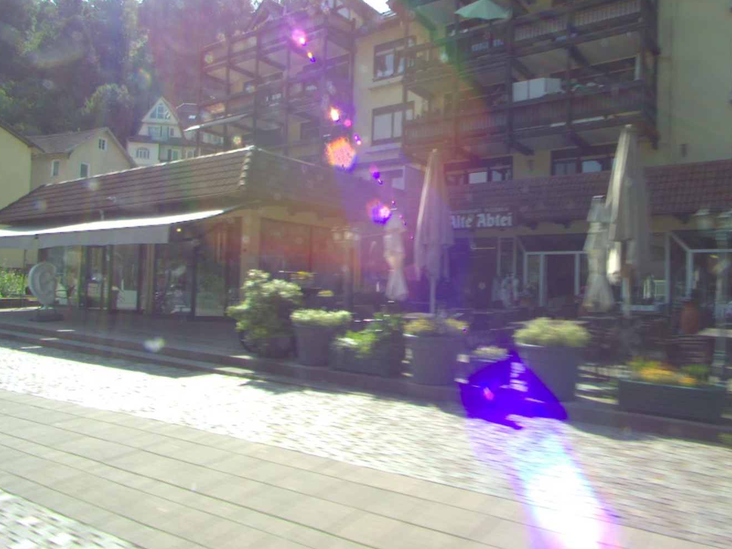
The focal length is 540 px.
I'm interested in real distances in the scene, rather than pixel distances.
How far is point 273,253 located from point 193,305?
2.46m

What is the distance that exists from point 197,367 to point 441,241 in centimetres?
569

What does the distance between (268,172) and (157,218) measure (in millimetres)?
2975

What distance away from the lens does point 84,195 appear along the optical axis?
1840 cm

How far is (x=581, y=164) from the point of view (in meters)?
18.0

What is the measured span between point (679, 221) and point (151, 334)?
13552 mm

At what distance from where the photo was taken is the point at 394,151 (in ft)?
75.5

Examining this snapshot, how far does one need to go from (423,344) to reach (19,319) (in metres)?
13.3

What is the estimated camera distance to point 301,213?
630 inches

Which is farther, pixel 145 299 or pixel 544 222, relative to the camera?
pixel 145 299

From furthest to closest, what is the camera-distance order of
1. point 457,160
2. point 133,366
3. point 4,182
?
point 4,182, point 457,160, point 133,366

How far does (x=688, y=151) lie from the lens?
1580 centimetres

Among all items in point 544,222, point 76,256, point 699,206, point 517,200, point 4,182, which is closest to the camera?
point 699,206

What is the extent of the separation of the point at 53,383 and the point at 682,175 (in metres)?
14.5

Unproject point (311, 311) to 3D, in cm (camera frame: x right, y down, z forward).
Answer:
(-86, 57, 888)

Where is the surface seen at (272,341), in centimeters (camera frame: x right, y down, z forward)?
(-148, 103, 893)

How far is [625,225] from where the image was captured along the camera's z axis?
9.40 m

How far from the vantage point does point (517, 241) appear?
1691cm

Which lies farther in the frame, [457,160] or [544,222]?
[457,160]

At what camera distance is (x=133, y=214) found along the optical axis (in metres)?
16.3

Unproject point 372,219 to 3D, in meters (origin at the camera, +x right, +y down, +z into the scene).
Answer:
(0.24, -1.57, 16.21)

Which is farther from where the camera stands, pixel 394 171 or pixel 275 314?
pixel 394 171

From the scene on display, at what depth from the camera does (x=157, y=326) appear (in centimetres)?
1409
